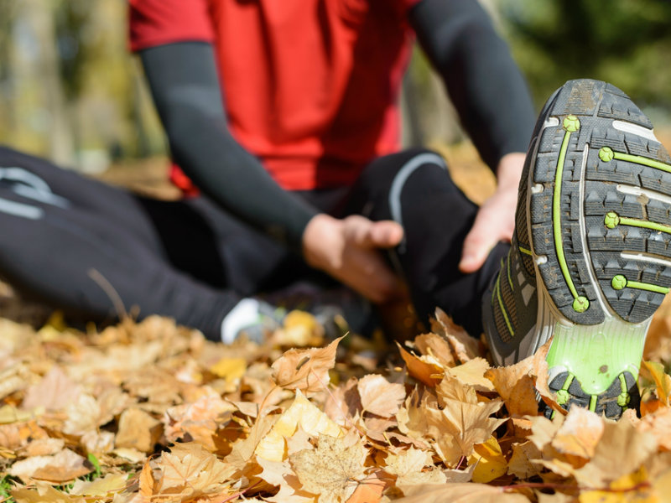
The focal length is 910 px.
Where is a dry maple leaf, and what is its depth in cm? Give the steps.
Pixel: (464, 420)
Endpoints: (453, 465), (466, 386)
Size in pixels = √((466 - 453)² + (465 - 386)²) = 80 px
Actual size ≈ 5.6 cm
Distance = focal length · actual size / size in pixels = 910 · 5.6 / 80 = 63.7 cm
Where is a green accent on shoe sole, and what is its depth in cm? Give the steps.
Pixel: (559, 218)
Endpoints: (564, 121), (575, 310)
Size in pixels = √((575 - 564)² + (310 - 121)²) = 189 px
Actual size ≈ 12.8 cm
Distance = focal length · actual size / size in pixels = 910 · 12.8 / 189 = 61.6 cm
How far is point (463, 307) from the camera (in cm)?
76.8
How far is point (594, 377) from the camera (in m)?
0.631
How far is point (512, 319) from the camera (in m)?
0.668
